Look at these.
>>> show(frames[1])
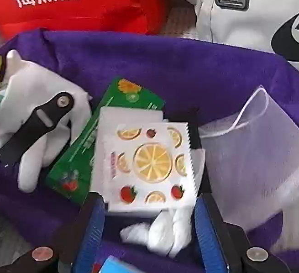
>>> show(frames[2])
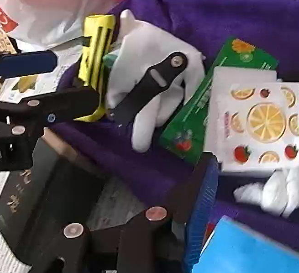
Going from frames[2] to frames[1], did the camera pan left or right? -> Right.
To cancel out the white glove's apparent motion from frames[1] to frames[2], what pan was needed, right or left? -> Right.
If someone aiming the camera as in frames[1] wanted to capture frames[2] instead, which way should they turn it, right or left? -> Left.
